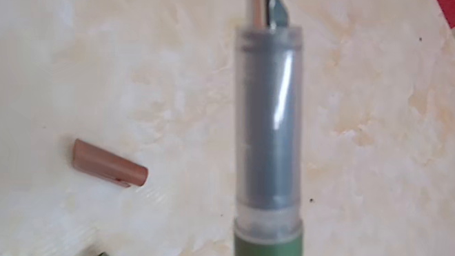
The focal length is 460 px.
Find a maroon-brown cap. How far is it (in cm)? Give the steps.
Position in the image: (92, 159)
Edges: (72, 152), (145, 182)
Apparent span = √((145 − 72)² + (182 − 152)²) = 79 px
Real span ≈ 4.1 cm
Depth = focal length × real span ÷ apparent span = 460 × 4.1 ÷ 79 = 23.9 cm
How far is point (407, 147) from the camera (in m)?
0.450
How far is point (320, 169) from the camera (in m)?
0.368
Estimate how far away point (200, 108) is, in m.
0.313
